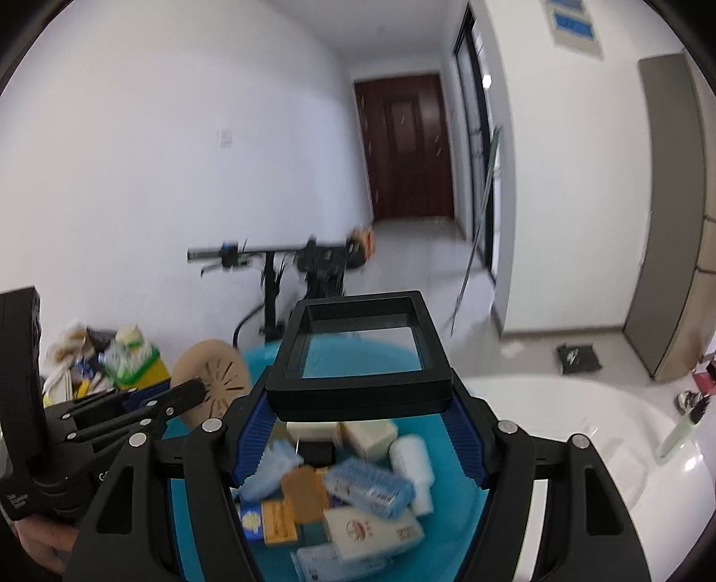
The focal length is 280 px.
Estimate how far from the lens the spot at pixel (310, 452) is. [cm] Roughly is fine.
27 centimeters
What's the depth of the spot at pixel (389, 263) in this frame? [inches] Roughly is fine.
106 inches
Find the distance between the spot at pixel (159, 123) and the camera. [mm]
630 millimeters
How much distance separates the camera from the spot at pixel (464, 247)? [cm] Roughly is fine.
282 centimeters
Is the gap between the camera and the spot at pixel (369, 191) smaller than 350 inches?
Yes
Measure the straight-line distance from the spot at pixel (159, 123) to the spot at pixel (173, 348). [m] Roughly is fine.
0.81 meters
